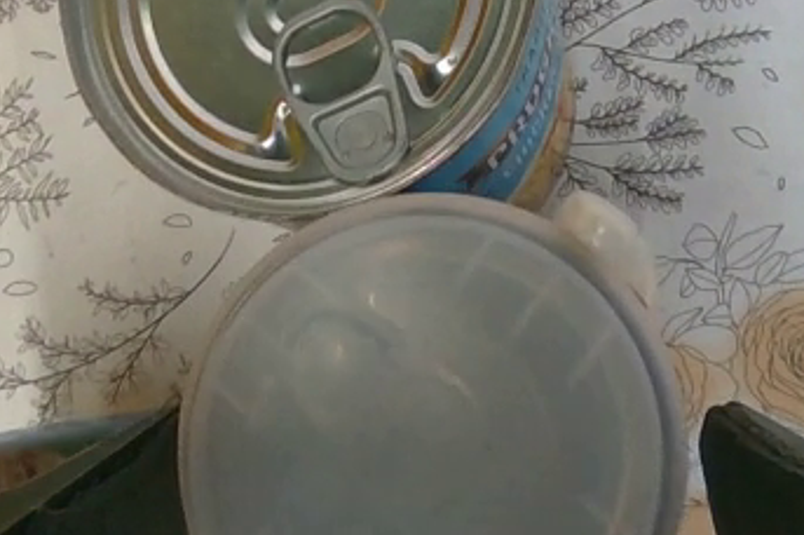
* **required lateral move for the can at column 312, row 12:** left
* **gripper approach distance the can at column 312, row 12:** 5.6 centimeters
